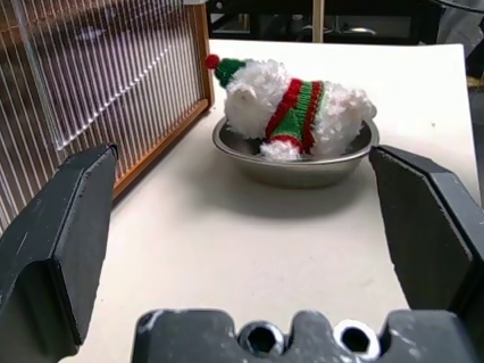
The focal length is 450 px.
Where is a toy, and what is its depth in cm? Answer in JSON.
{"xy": [313, 118], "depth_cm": 38.0}
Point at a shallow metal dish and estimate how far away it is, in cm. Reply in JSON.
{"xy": [305, 174], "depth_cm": 37.1}
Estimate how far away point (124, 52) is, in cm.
38.1
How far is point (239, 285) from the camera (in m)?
0.30
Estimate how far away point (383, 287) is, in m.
0.28
